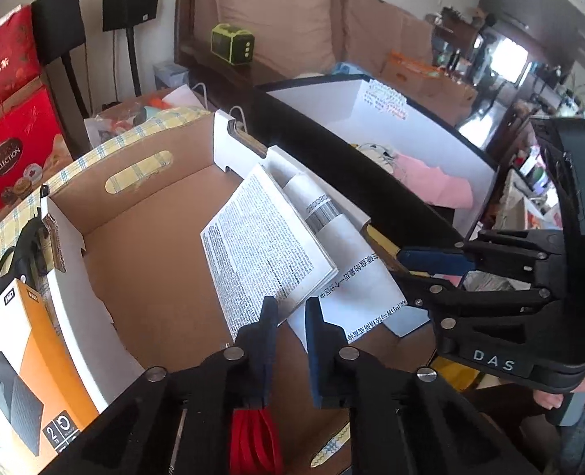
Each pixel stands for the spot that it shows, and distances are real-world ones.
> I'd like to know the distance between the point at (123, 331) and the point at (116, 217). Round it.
I get 0.11 m.
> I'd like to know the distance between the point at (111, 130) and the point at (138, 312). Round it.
I get 0.59 m.
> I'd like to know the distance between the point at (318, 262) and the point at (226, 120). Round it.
I get 0.15 m.
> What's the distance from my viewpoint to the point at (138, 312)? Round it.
It's 0.15 m away.
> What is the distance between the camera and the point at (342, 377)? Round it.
Roughly 0.07 m.
